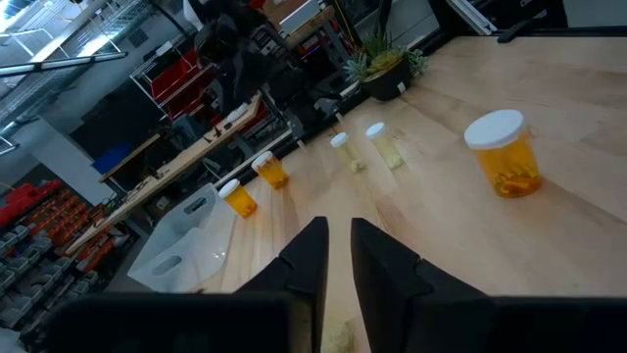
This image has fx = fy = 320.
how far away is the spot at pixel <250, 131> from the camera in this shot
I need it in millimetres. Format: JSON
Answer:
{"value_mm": 2888}
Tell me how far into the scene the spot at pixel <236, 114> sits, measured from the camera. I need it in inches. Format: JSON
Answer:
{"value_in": 94.8}
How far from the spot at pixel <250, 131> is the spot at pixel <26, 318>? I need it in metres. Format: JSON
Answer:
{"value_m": 2.860}
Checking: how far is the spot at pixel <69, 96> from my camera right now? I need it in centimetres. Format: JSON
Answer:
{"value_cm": 422.0}
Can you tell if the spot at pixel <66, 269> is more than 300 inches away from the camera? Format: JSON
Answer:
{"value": false}
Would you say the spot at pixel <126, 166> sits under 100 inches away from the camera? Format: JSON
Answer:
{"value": false}
